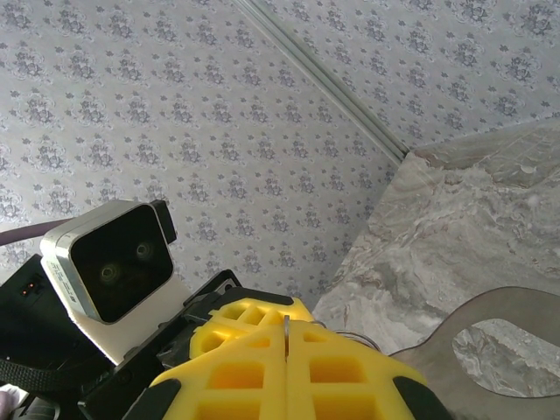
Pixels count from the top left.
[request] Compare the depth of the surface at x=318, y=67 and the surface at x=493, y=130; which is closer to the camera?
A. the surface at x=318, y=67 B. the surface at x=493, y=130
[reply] B
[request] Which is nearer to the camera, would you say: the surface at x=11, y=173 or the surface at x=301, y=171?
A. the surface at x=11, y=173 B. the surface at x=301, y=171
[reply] A
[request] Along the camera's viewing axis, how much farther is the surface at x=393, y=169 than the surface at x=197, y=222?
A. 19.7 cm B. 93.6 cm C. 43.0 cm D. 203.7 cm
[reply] A
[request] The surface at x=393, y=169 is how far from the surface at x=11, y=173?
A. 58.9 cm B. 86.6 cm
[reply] B
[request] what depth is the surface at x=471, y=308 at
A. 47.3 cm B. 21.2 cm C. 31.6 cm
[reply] A
